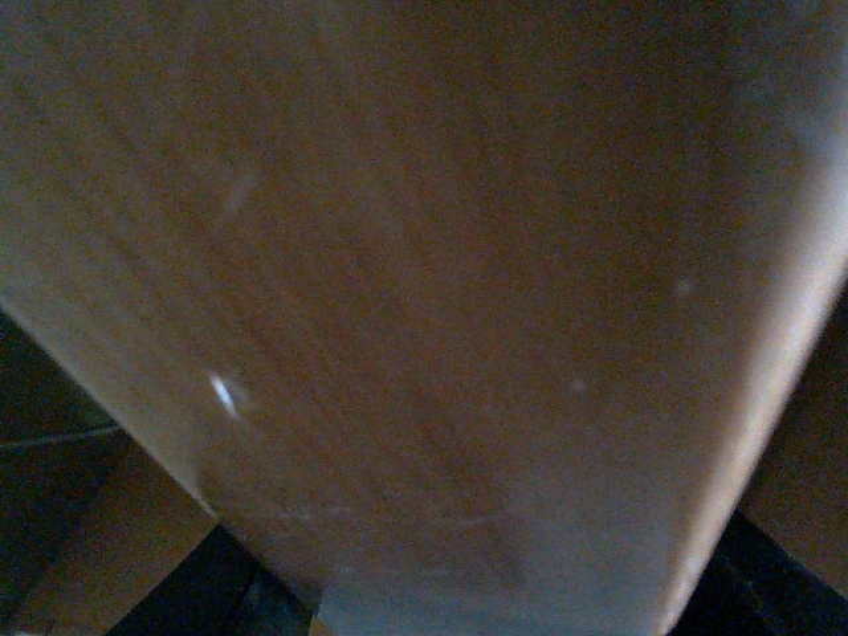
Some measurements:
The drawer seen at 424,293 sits 6.4 centimetres from the gripper's fingertips.
